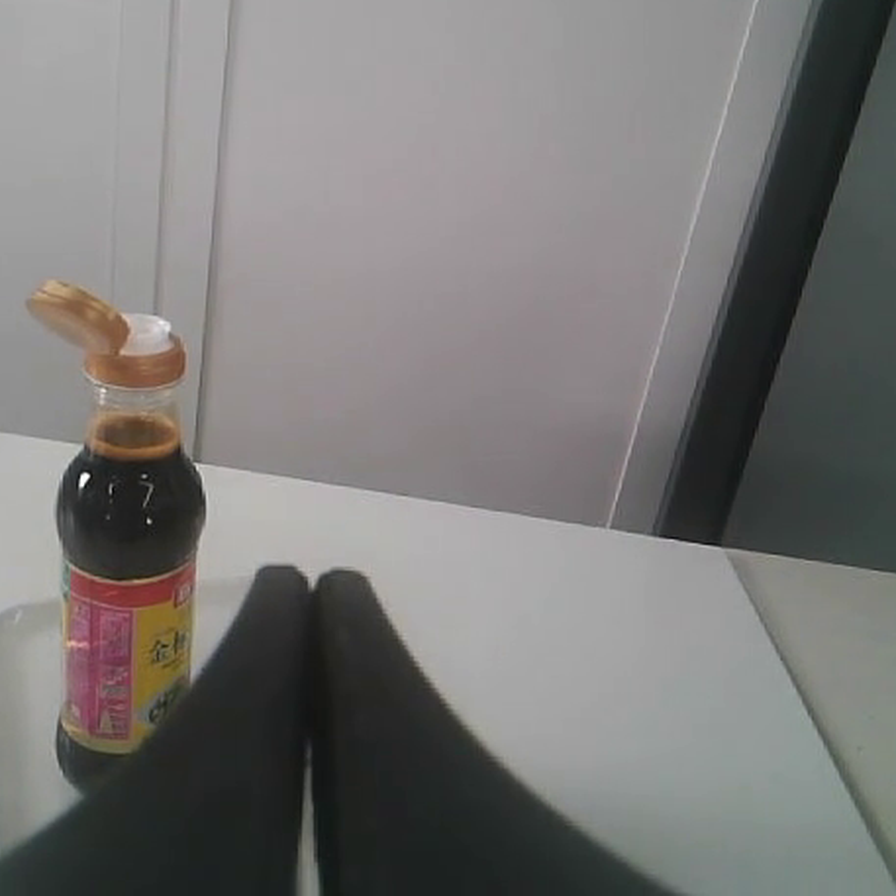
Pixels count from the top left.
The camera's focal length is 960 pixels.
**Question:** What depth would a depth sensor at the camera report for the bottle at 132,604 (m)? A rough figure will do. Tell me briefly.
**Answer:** Close to 0.41m.

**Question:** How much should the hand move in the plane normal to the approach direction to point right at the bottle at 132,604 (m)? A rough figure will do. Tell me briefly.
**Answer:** Shift 0.07m left and 0.16m down.

